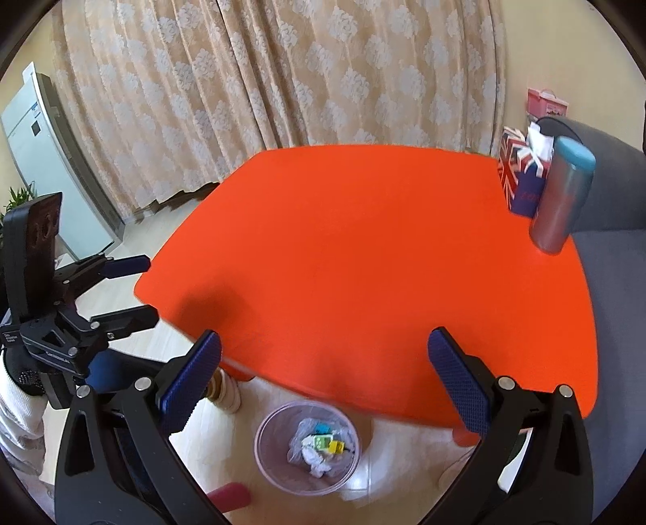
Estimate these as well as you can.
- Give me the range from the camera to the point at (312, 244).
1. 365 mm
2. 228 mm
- 1.
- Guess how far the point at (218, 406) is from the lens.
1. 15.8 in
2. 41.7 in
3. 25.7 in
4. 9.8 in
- 3.
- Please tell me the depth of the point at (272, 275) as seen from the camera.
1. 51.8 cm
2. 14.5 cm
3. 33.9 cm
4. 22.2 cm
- 3.
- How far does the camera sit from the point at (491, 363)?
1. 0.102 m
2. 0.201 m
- 2.
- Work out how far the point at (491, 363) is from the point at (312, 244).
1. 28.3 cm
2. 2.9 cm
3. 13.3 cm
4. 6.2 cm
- 1.
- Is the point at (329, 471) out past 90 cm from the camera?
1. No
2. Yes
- 1.
